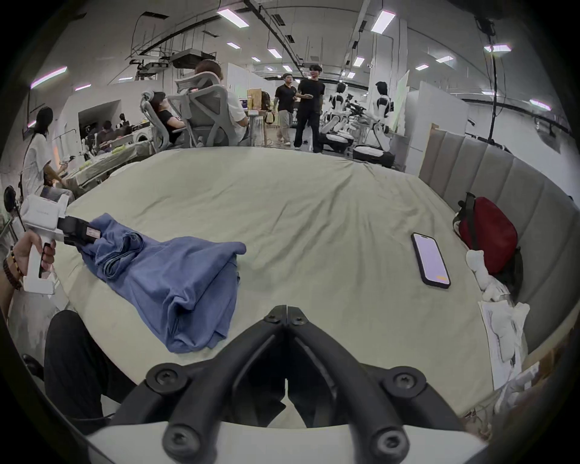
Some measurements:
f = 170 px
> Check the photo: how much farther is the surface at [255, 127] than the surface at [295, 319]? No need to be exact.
49 in
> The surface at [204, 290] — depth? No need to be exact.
8 in
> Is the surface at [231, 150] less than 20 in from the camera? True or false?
false
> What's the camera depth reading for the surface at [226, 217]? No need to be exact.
15 in
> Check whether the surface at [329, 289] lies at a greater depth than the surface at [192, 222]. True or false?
false
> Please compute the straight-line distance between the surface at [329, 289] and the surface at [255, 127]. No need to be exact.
61 in
